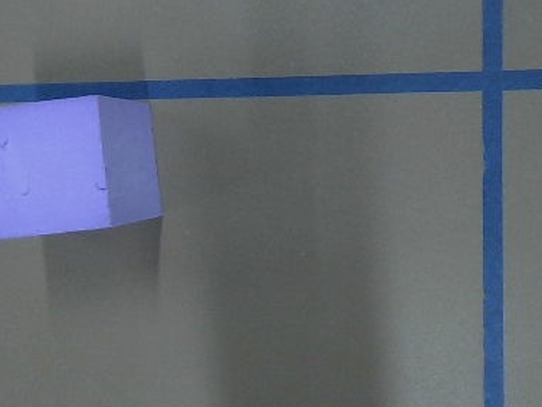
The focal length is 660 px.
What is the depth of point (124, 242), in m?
0.361
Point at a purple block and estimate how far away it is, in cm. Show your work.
Pixel: (65, 166)
Edge pixels: (59, 99), (74, 230)
Span in pixels = √((74 - 59)² + (230 - 99)²) = 132 px
Physical span ≈ 6.0 cm
Distance from the camera = focal length · physical span / span in pixels = 660 · 6.0 / 132 = 30.0 cm
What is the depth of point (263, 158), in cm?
35.3
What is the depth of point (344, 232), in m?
0.348
